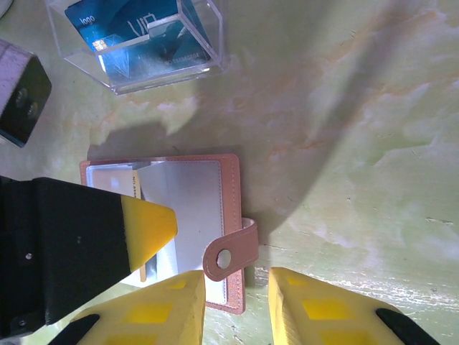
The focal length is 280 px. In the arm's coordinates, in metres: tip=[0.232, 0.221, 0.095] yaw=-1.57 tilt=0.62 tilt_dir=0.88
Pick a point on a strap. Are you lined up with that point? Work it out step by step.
Strap: pixel (229, 255)
Going straight down, the gripper lands at: (303, 226)
Offset right in the image ≈ -0.027 m
Offset up in the image ≈ -0.009 m
Image right, in the arm's axes = (cos(yaw), sin(yaw)) = (cos(-1.57), sin(-1.57)) = (0.001, -1.000)
Image up, in the arm's axes = (-sin(yaw), cos(yaw)) = (1.000, 0.001)
Move = offset right × image right + offset up × image up = -0.027 × (0.001, -1.000) + (-0.009) × (1.000, 0.001) = (-0.009, 0.027) m
Target = tip + move = (0.232, 0.221) + (-0.009, 0.027) = (0.223, 0.248) m
Length of the move = √((-0.009)² + 0.027²) = 0.028 m
Lined up (within 0.02 m)? 0.028 ≥ 0.02, so no
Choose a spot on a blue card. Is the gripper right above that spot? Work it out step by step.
Blue card: pixel (136, 32)
Going straight down, the gripper lands at: (303, 226)
Offset right in the image ≈ -0.094 m
Offset up in the image ≈ 0.121 m
Image right, in the arm's axes = (cos(yaw), sin(yaw)) = (cos(-1.57), sin(-1.57)) = (0.001, -1.000)
Image up, in the arm's axes = (-sin(yaw), cos(yaw)) = (1.000, 0.001)
Move = offset right × image right + offset up × image up = -0.094 × (0.001, -1.000) + 0.121 × (1.000, 0.001) = (0.121, 0.094) m
Target = tip + move = (0.232, 0.221) + (0.121, 0.094) = (0.353, 0.315) m
Length of the move = √(0.121² + 0.094²) = 0.153 m
Lined up (within 0.02 m)? 0.153 ≥ 0.02, so no
